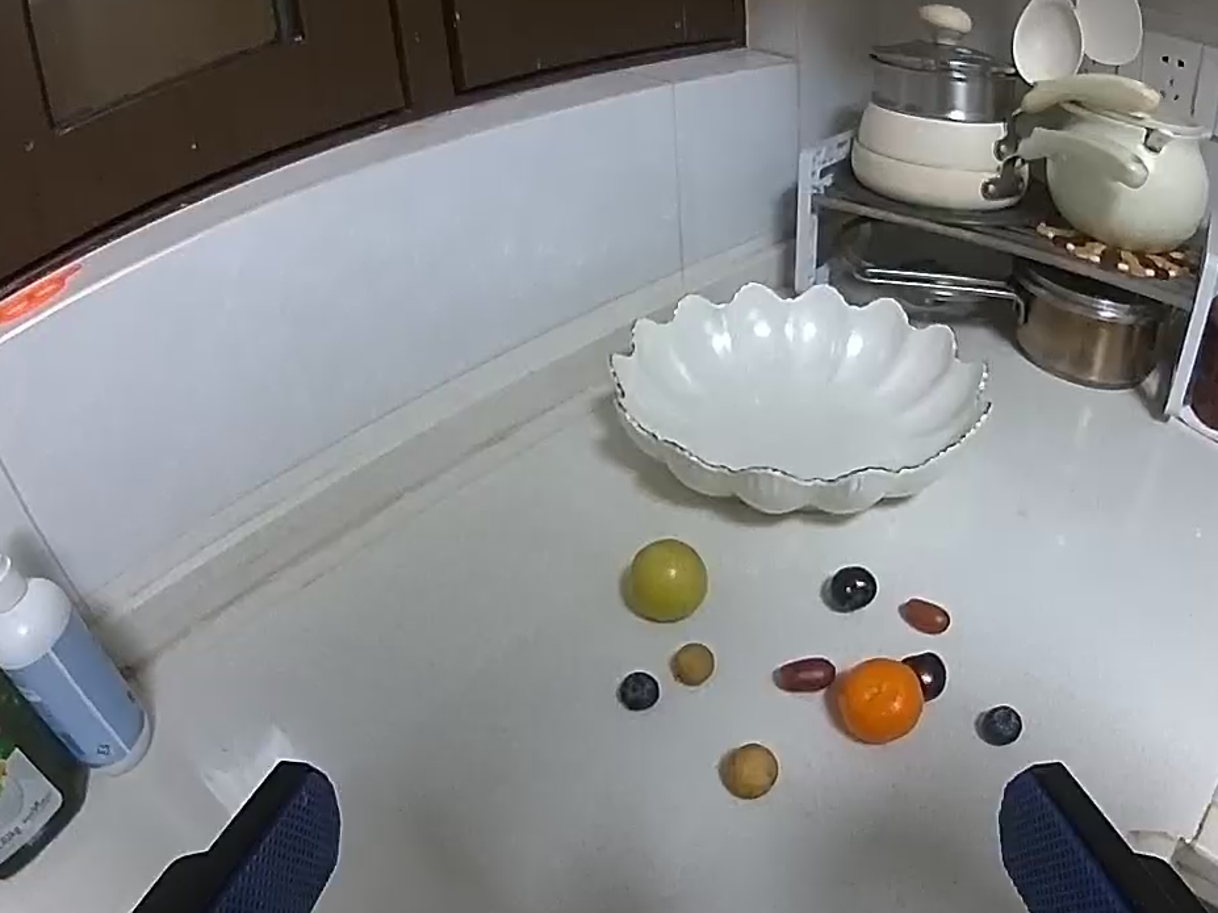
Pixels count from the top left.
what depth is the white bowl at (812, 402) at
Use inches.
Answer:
approximately 26 in
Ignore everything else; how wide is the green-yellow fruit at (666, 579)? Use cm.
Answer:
approximately 5 cm
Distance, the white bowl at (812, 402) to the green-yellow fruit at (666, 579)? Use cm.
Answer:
approximately 26 cm
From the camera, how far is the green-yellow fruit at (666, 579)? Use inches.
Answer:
approximately 18 in
